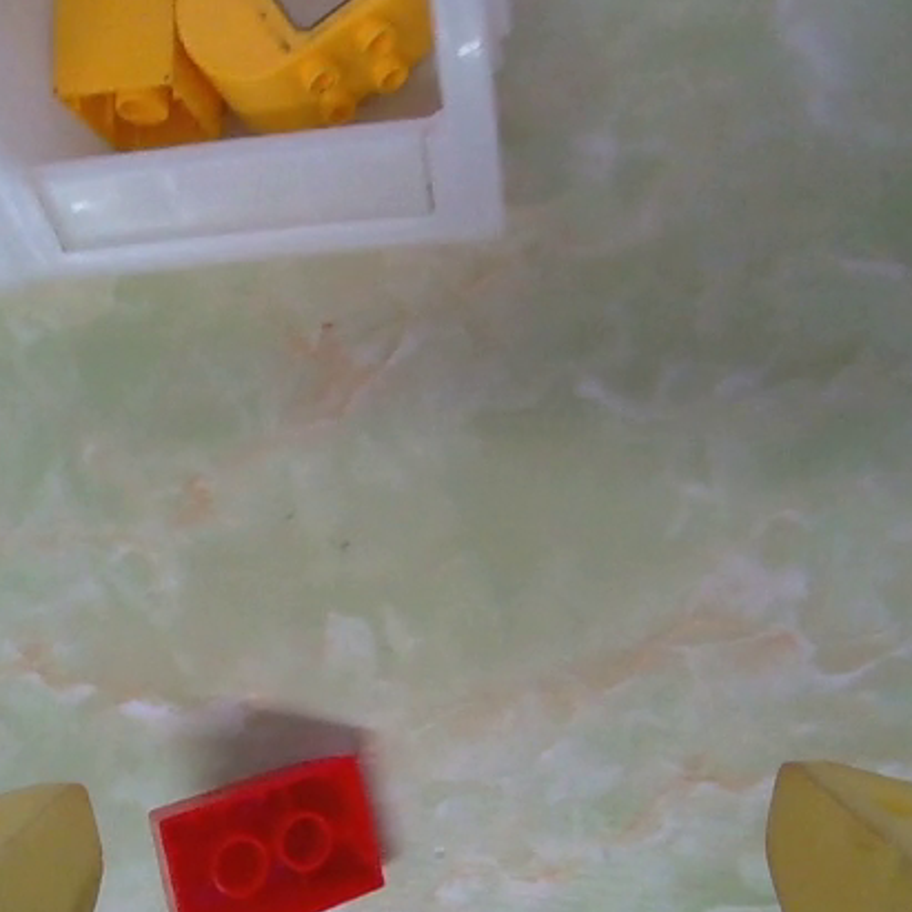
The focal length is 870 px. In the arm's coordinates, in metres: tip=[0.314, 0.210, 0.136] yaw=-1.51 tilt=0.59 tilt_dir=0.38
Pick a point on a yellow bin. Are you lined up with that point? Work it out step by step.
Yellow bin: at (242, 187)
Spot straight below the gripper: (534, 683)
Error right in the image ≈ -0.055 m
Error up in the image ≈ 0.114 m
Image right, in the arm's axes = (cos(yaw), sin(yaw)) = (cos(-1.51), sin(-1.51)) = (0.061, -0.998)
Image up, in the arm's axes = (-sin(yaw), cos(yaw)) = (0.998, 0.061)
Move = error right × image right + error up × image up = -0.055 × (0.061, -0.998) + 0.114 × (0.998, 0.061) = (0.110, 0.062) m
New position = tip + move = (0.314, 0.210) + (0.110, 0.062) = (0.424, 0.272) m
Distance to move = √(0.110² + 0.062²) = 0.126 m
Lined up (within 0.02 m)? 0.126 ≥ 0.02, so no
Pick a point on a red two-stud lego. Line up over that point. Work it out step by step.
Red two-stud lego: at (267, 855)
Spot straight below the gripper: (534, 683)
Error right in the image ≈ -0.061 m
Error up in the image ≈ -0.036 m
Image right, in the arm's axes = (cos(yaw), sin(yaw)) = (cos(-1.51), sin(-1.51)) = (0.061, -0.998)
Image up, in the arm's axes = (-sin(yaw), cos(yaw)) = (0.998, 0.061)
Move = error right × image right + error up × image up = -0.061 × (0.061, -0.998) + (-0.036) × (0.998, 0.061) = (-0.040, 0.059) m
New position = tip + move = (0.314, 0.210) + (-0.040, 0.059) = (0.274, 0.269) m
Distance to move = √((-0.040)² + 0.059²) = 0.071 m
Lined up before the move (within 0.02 m)? 0.071 ≥ 0.02, so no
